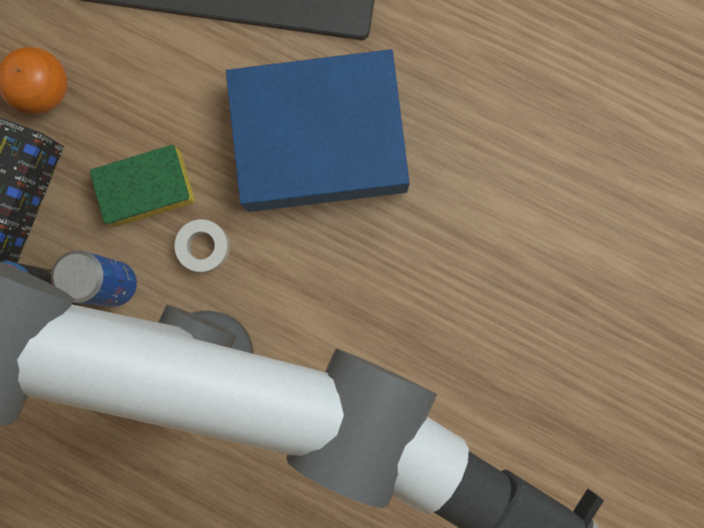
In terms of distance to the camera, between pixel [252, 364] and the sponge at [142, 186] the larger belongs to the sponge at [142, 186].
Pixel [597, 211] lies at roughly 99.1 cm from the camera.
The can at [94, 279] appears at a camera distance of 86.2 cm.
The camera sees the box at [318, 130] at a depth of 94.0 cm.
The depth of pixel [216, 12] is 100.7 cm.
